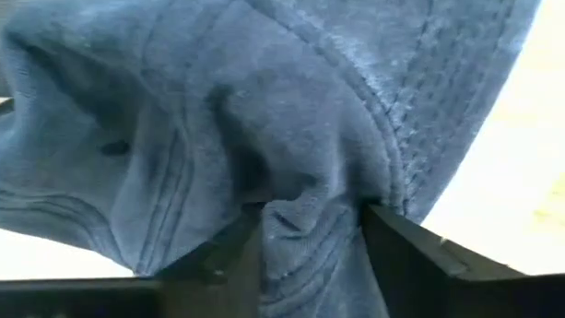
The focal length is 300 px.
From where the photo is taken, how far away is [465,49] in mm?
86

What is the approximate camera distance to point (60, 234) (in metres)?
0.130

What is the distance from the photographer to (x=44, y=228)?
0.129 meters

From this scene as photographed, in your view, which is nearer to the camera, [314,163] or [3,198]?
[314,163]

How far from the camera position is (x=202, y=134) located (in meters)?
0.099

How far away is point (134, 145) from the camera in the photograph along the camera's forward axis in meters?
0.113

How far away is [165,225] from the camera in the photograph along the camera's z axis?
11.4cm

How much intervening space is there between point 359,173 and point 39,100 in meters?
0.117

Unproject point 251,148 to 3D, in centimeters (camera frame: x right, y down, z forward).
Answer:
(-1.0, -0.3, 9.7)

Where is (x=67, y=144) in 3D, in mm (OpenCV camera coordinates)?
(-83, -6, 117)

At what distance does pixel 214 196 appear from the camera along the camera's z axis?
10.6 cm

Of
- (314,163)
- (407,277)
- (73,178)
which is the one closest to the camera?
(407,277)

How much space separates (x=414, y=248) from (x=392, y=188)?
3.0cm

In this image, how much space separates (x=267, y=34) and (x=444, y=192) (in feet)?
0.273

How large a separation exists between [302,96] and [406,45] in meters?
0.033

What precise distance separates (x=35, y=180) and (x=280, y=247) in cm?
10.3

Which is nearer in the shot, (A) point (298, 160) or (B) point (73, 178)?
(A) point (298, 160)

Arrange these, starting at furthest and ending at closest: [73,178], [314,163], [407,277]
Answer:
[73,178] > [314,163] > [407,277]

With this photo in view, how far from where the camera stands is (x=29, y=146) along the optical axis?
0.378ft

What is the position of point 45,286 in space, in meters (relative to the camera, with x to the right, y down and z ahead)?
(-0.027, 0.015, 0.035)

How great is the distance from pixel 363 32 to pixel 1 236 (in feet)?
0.792

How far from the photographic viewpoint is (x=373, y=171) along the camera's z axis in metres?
0.095
